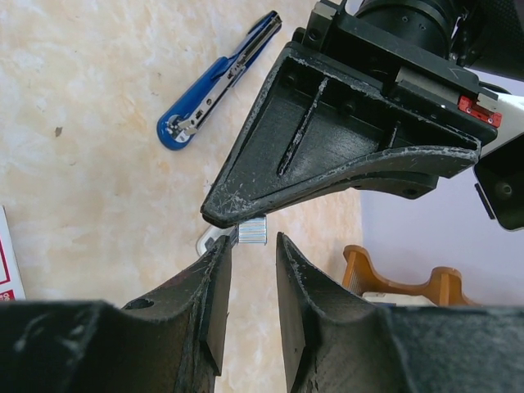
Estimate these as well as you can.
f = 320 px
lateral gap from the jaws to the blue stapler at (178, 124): 3.1 in left
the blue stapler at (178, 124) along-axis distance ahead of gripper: 7.2 in
